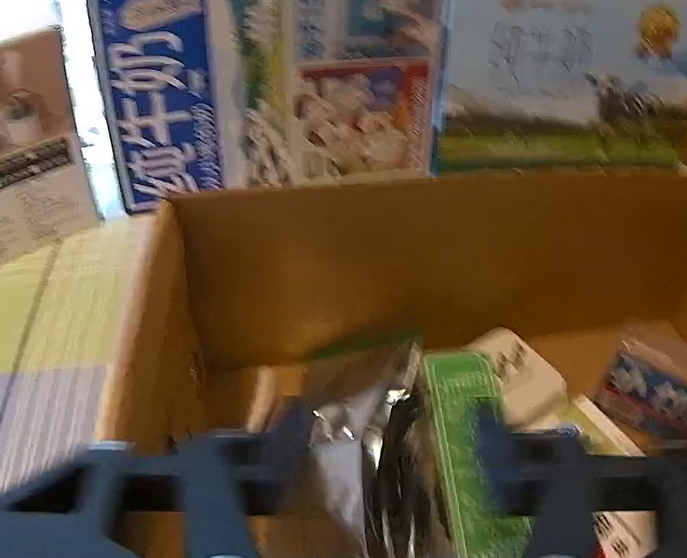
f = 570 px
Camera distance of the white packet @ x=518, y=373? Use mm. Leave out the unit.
299

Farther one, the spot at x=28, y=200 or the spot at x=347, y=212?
spot at x=28, y=200

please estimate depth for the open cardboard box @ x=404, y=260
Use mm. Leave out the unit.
289

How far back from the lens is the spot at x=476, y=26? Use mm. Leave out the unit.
408

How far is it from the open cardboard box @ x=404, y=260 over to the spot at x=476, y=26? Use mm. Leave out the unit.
235

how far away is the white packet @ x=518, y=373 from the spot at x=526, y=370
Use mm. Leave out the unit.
6

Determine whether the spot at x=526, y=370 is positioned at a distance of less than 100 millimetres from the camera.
No.

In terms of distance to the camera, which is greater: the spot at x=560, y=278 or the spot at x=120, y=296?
spot at x=120, y=296

